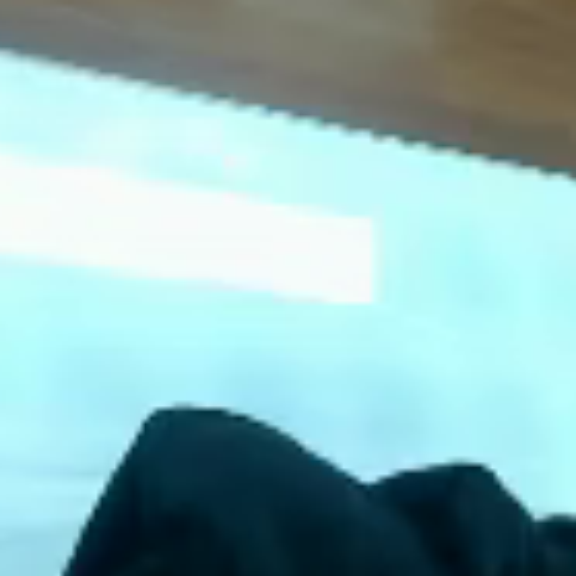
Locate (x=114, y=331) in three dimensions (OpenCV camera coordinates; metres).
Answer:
(-0.070, 0.017, 0.601)

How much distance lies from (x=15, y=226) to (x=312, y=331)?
0.146 metres

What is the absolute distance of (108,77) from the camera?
2.213 ft

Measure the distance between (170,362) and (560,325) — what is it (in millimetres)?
253

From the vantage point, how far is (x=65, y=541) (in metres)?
0.535

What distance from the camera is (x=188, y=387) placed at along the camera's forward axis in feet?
1.999

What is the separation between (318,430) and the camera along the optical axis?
2.096 ft

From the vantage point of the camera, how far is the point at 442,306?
72.9 cm

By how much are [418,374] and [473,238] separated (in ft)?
0.350

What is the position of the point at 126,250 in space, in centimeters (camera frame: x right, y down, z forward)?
(-6.8, -1.6, 62.7)

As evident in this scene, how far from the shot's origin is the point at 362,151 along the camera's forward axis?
2.475 ft

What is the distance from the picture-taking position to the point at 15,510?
529mm

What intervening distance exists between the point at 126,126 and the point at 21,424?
0.560 ft

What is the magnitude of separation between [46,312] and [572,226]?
1.156 feet

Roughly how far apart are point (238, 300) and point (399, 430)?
3.70 inches

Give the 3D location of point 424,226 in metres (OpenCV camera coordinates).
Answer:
(0.068, -0.031, 0.753)

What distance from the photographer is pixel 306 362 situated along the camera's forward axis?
656 millimetres

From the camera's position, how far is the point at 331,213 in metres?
0.717
